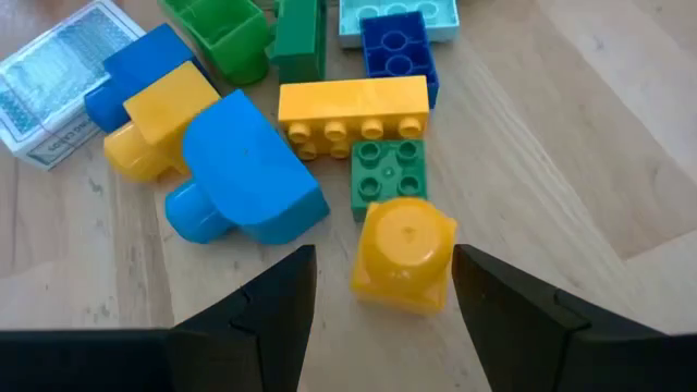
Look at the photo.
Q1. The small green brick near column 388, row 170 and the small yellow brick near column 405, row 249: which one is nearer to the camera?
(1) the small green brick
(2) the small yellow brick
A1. 2

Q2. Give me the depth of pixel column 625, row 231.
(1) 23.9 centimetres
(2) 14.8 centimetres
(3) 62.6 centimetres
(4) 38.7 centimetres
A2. 2

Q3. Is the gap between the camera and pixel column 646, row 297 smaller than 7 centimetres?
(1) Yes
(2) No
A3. 2

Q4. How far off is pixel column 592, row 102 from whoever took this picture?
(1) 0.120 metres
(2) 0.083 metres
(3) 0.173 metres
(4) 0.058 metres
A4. 3

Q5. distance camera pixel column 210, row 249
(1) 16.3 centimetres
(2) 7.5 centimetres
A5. 1

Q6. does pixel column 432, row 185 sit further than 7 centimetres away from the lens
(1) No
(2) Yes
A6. 2

